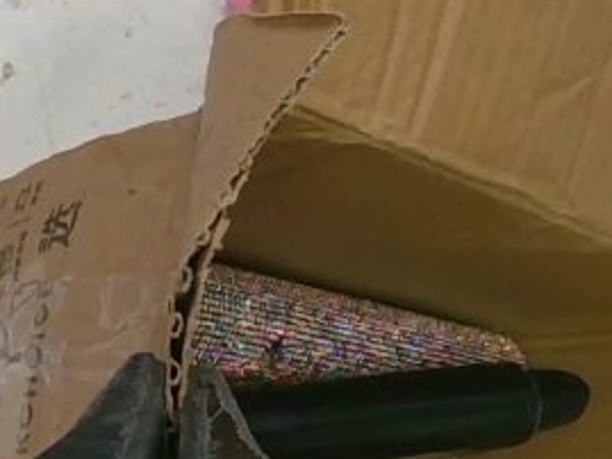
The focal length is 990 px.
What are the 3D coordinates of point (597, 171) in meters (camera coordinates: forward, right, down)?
(0.284, 0.080, -0.016)

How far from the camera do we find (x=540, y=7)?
0.257 meters

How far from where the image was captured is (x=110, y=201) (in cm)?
17.0

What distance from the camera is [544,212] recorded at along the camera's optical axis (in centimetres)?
27.5

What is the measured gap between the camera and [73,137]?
0.433 metres

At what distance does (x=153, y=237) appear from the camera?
0.156m

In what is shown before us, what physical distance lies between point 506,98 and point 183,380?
0.153 m

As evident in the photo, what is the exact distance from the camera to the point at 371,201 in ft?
0.873

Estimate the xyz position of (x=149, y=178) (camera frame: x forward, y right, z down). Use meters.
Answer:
(0.165, -0.027, -0.009)

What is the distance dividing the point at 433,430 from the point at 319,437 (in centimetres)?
4.7

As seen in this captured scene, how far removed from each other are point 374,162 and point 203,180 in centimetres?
10.6

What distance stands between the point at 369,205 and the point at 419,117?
0.126 feet

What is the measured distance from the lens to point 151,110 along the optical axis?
44.5 cm

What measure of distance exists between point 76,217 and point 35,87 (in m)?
0.278

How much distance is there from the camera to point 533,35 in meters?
0.258

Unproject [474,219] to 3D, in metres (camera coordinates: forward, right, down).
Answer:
(0.278, 0.046, -0.003)

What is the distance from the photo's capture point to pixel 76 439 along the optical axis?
4.05 inches
